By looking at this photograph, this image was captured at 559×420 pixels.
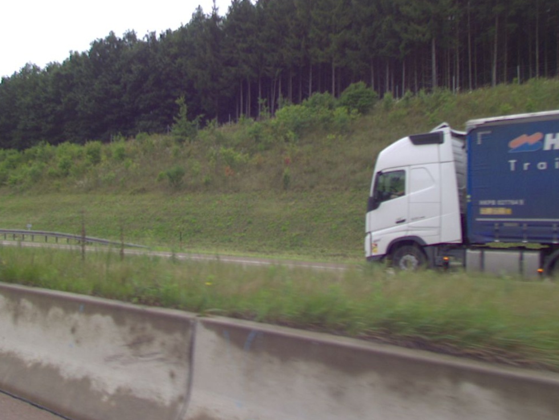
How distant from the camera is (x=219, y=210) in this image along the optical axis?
38679 mm

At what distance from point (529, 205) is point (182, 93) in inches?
2509

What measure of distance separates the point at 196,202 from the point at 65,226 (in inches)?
491

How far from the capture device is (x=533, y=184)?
13372 mm

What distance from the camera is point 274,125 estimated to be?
51.8m

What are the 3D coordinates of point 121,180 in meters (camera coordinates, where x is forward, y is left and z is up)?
(53.68, 15.42, 2.83)

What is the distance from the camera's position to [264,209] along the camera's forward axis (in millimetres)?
36791

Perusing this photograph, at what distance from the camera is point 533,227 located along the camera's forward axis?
1335cm

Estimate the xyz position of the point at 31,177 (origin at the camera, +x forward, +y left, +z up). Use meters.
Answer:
(64.29, 29.32, 3.67)

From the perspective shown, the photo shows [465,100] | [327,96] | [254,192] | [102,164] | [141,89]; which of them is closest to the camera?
[254,192]

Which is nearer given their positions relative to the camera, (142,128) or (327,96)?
(327,96)

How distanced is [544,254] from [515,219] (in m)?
0.93

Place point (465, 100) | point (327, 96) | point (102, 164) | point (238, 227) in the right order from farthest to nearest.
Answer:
point (102, 164) > point (327, 96) > point (465, 100) > point (238, 227)

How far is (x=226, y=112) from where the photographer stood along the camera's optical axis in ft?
236

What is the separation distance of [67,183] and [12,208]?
7.06m

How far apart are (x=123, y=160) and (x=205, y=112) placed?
14.4 metres

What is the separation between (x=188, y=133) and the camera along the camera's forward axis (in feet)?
199

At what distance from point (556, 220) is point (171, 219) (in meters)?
30.3

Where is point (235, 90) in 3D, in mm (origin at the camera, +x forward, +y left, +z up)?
(70400, 5632, 14493)

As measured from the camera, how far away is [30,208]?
55775 mm

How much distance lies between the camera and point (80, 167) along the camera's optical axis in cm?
6172

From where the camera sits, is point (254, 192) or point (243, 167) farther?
point (243, 167)

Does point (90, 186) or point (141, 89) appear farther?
point (141, 89)
